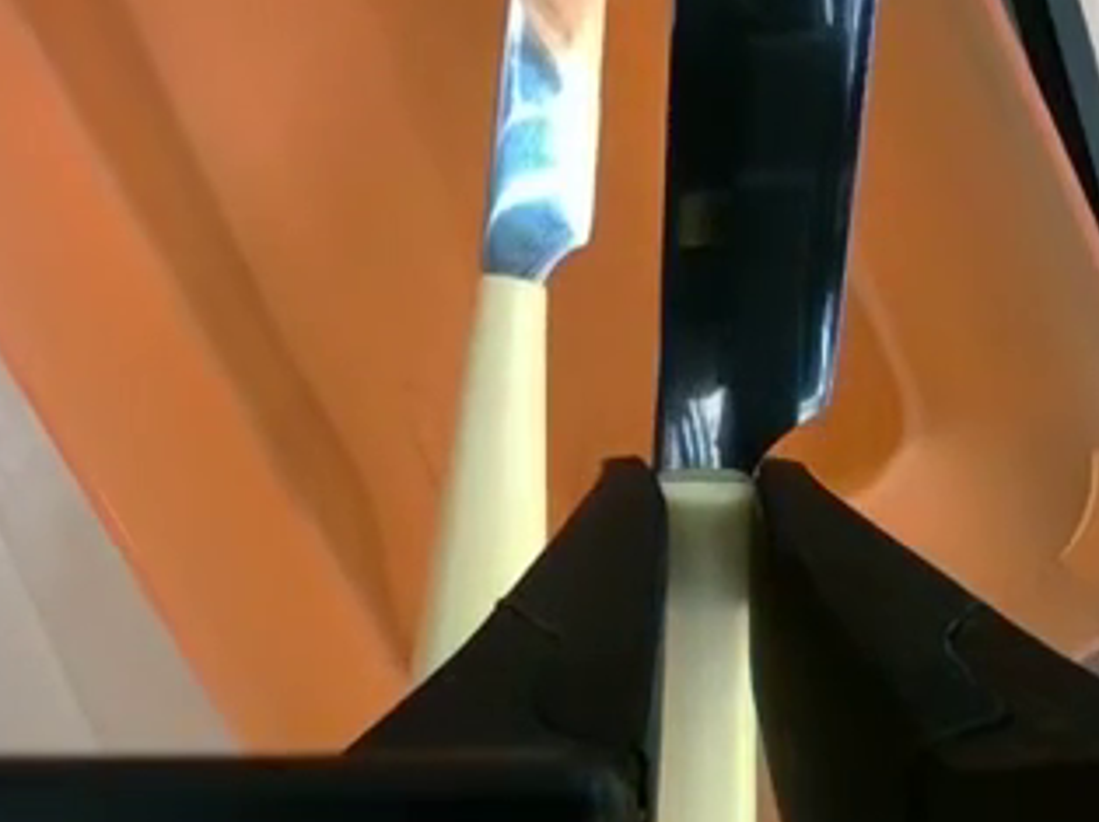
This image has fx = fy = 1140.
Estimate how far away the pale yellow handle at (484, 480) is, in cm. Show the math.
Real size ≈ 1.2 cm
Endpoints: (450, 475), (543, 490)
Size in pixels = √((543 − 450)² + (490 − 475)²) = 94 px
Distance = focal length × real size / size in pixels = 1140 × 1.2 / 94 = 14.6 cm
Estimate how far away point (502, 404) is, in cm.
15.1
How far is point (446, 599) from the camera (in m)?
0.144
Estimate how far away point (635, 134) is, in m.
0.202
